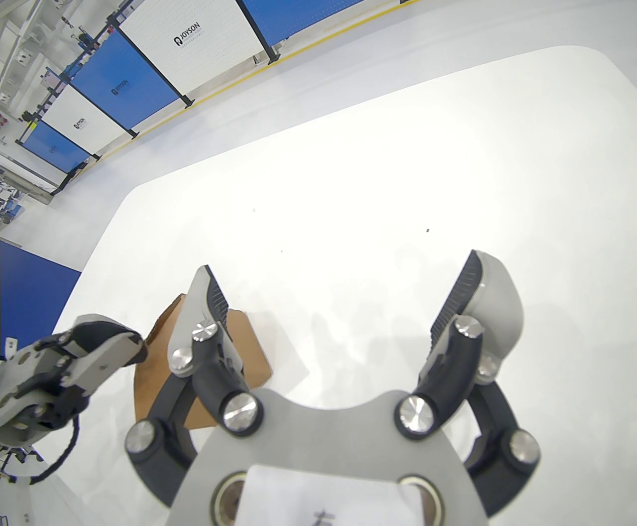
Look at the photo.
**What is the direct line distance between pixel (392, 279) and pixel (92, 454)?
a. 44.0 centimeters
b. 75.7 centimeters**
a. 44.0 centimeters

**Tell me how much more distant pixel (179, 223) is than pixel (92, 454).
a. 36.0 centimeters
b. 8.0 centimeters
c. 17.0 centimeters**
c. 17.0 centimeters

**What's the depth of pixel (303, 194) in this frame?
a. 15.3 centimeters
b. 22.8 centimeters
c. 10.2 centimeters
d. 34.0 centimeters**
d. 34.0 centimeters

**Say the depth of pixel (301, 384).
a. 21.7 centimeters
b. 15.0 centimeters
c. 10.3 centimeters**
a. 21.7 centimeters

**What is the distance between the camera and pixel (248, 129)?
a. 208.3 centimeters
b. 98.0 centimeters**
a. 208.3 centimeters

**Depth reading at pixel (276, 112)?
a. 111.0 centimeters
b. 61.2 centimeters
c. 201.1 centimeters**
c. 201.1 centimeters

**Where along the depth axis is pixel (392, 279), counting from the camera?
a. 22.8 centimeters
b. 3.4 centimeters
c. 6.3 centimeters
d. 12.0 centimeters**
a. 22.8 centimeters

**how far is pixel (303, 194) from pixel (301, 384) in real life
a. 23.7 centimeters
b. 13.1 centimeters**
a. 23.7 centimeters

